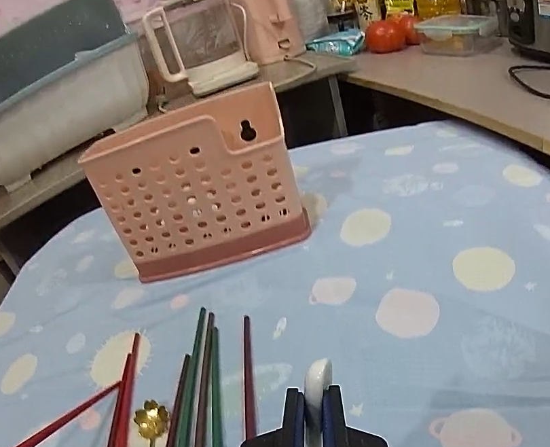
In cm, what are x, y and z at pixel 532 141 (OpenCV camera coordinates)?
(29.7, -10.9, 42.4)

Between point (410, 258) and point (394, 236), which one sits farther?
point (394, 236)

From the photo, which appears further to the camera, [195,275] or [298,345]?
[195,275]

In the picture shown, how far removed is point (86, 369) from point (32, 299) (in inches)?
8.08

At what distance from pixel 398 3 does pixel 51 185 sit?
3.000 feet

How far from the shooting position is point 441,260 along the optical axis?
330 mm

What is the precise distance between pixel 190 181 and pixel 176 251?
0.257 ft

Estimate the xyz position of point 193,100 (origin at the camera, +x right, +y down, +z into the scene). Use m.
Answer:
(-0.166, -0.251, 0.821)

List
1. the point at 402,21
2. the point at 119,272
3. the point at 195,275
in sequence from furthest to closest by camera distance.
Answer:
the point at 402,21
the point at 119,272
the point at 195,275

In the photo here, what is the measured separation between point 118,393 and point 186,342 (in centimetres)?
7.2

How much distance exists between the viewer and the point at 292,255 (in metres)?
0.392

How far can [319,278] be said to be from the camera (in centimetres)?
35.3

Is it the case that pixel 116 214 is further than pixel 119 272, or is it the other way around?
pixel 119 272

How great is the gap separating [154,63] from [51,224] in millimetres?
393

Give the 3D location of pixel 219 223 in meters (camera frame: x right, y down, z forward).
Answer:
(-0.052, 0.000, 0.394)

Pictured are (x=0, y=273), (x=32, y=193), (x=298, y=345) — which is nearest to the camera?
(x=298, y=345)

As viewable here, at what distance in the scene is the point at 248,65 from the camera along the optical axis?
2.737ft

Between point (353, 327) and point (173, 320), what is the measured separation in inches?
6.39

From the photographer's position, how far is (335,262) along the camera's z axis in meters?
0.365

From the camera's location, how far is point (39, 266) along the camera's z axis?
0.554m

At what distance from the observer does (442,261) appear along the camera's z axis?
0.328 metres

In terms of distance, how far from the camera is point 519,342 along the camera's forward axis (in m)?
0.239

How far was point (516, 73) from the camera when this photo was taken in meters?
0.612
